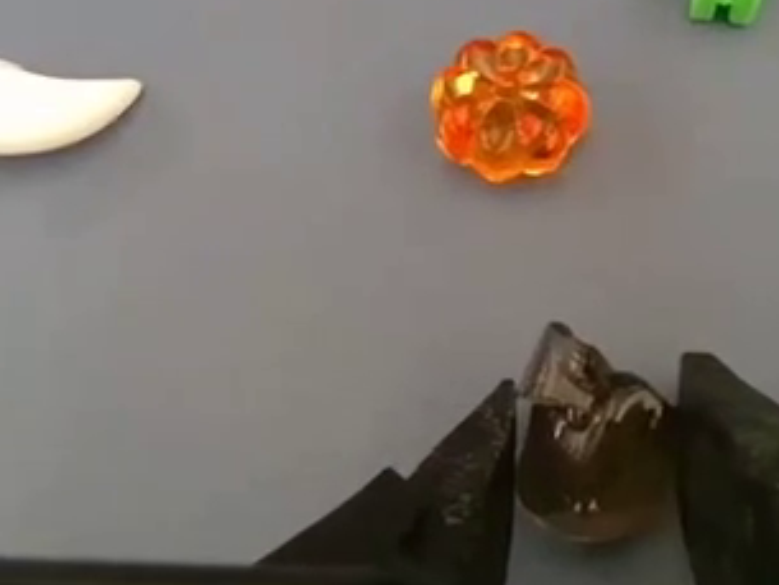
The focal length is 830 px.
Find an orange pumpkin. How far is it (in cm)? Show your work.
Position in the image: (506, 106)
Endpoints: (435, 123), (585, 93)
Apparent span = sqrt((585 - 435)**2 + (123 - 93)**2) = 153 px
Actual span ~ 2.3 cm
Depth = focal length * actual span / apparent span = 830 * 2.3 / 153 = 12.5 cm
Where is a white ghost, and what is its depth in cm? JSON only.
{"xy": [11, 108], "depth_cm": 12.8}
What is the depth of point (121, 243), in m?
0.127
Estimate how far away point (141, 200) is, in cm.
13.0
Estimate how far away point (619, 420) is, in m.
0.099
